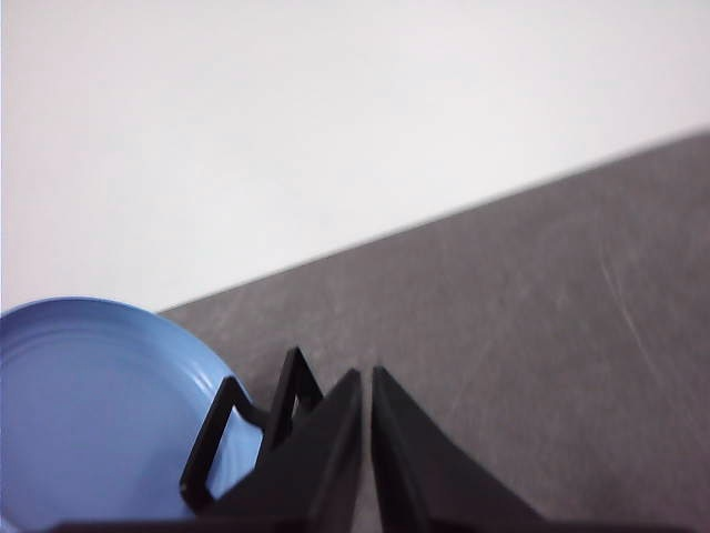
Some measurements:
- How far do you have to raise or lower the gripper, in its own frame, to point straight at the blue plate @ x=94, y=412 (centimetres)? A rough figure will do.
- Down: 14 centimetres.
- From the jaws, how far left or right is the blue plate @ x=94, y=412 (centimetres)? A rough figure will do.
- Left: 18 centimetres.
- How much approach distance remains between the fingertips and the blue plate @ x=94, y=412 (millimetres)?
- Roughly 171 millimetres.
